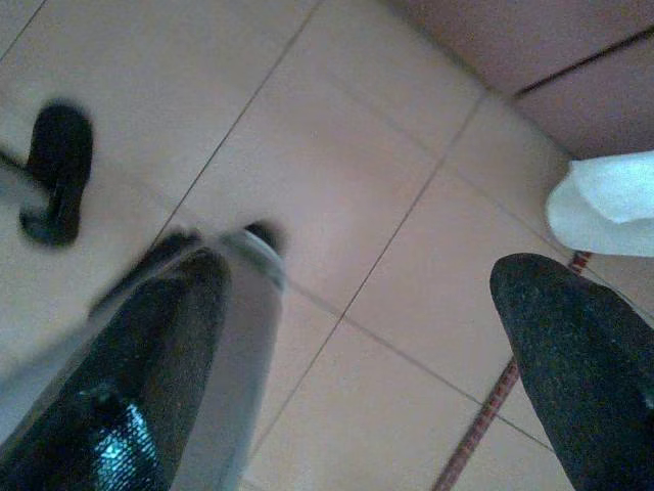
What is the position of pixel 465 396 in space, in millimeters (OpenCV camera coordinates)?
(228, 256, 681)

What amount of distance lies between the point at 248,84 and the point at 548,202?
0.493 metres

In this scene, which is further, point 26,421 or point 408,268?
point 408,268

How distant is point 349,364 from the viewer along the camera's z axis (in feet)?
2.147

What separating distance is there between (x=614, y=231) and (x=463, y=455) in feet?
1.380

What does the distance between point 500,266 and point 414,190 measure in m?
0.564

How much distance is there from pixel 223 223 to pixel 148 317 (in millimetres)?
550

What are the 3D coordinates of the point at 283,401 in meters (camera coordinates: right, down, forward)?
(-0.068, 0.249, 0.641)

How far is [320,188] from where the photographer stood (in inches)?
24.58

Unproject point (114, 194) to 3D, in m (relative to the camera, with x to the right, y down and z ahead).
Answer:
(-0.299, -0.065, 0.581)

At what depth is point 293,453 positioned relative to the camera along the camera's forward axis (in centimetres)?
64.6

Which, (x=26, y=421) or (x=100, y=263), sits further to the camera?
(x=100, y=263)

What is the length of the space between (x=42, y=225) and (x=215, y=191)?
23.7cm

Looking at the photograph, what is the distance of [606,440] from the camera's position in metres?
0.063

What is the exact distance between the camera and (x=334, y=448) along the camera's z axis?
2.151 feet

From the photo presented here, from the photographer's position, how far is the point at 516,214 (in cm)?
67.0

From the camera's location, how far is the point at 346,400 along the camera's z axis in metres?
0.656

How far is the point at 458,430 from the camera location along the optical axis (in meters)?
0.680

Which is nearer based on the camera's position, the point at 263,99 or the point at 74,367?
the point at 74,367

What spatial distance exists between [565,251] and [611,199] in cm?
18.0

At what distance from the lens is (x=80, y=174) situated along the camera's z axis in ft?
1.876
